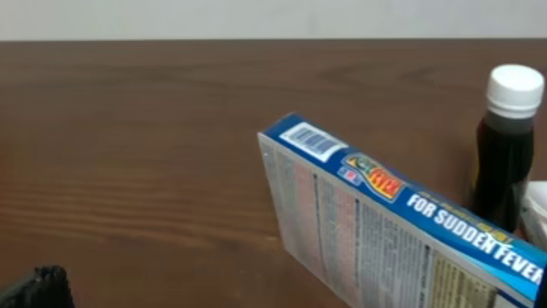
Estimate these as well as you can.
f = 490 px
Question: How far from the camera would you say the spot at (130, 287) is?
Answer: Roughly 31.7 centimeters from the viewpoint.

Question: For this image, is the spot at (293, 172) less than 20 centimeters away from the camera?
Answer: no

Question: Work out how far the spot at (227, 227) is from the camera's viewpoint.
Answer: About 35.2 centimeters from the camera.

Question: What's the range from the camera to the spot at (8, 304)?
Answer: It's 8.0 centimeters away.

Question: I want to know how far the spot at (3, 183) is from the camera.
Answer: About 41.6 centimeters from the camera.

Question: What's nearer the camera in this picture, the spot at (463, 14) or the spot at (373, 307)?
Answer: The spot at (373, 307) is the nearer one.

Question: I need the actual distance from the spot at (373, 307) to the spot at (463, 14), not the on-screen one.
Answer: Close to 41.8 centimeters.

